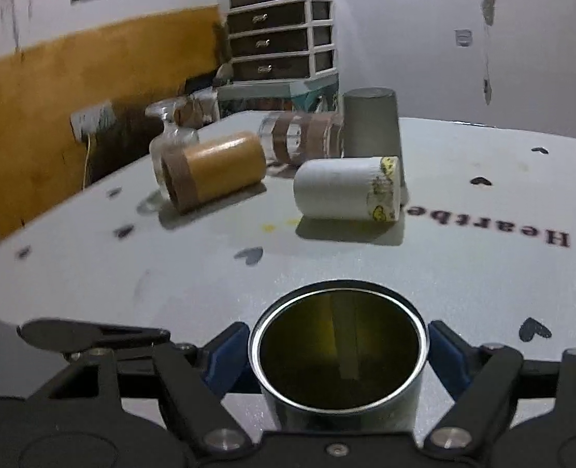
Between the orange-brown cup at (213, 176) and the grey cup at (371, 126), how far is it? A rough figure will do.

182 mm.

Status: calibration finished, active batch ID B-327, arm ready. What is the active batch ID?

The active batch ID is B-327.

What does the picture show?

A black gripper is at a white table with small dark hearts on it, with several cups, some lying on their sides, and a small drawer unit further back.

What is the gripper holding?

It is holding an upright, open-topped cup with a dark inside.

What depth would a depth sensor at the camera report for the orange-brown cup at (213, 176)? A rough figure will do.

430 mm.

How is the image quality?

The image is evenly lit but somewhat soft, with smeared detail.

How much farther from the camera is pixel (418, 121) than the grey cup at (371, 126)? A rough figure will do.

240 mm.

